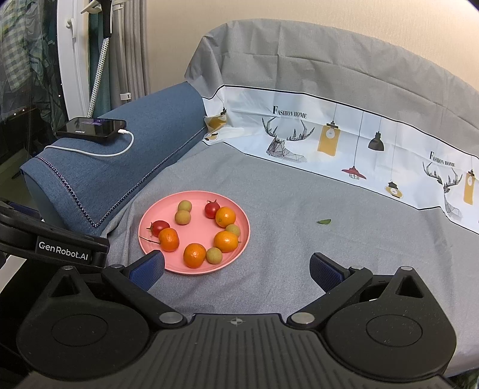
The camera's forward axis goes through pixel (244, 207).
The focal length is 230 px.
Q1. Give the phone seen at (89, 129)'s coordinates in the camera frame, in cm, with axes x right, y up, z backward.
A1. (-29.4, 14.2, -35.5)

